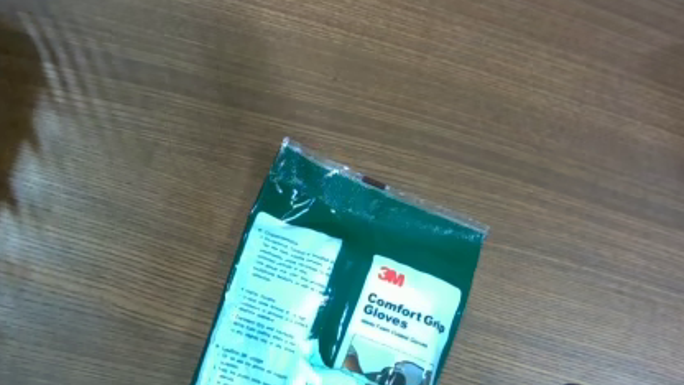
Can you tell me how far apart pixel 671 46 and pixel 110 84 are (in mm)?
376

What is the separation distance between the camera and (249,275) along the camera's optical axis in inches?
11.32

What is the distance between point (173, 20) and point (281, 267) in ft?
0.531

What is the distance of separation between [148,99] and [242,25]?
74mm

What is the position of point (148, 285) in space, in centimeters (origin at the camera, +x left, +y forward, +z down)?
(10.8, 28.6, 5.2)

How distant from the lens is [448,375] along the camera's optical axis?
1.056ft

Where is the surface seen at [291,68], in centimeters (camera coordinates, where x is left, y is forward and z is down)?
(3.2, 33.1, -7.6)

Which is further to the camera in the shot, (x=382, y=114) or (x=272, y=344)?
(x=382, y=114)

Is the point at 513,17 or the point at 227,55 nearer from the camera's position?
the point at 227,55

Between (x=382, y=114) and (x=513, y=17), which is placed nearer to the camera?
(x=382, y=114)

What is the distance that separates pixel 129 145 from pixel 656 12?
0.369 metres

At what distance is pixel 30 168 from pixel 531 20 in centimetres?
33.0

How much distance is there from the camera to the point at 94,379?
269mm

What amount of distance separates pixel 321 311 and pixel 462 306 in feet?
0.284

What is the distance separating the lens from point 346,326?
29.5 cm

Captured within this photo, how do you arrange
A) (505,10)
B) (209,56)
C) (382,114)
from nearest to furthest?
(209,56) → (382,114) → (505,10)

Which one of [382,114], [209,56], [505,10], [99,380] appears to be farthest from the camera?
[505,10]

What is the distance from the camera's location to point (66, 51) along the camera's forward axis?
297 mm

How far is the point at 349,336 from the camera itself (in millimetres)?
295

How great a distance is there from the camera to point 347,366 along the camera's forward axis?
29.2cm

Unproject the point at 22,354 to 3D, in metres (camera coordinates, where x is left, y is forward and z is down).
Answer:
(0.172, 0.261, 0.087)

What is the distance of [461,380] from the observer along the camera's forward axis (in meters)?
0.323

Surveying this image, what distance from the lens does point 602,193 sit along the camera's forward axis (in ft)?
1.218
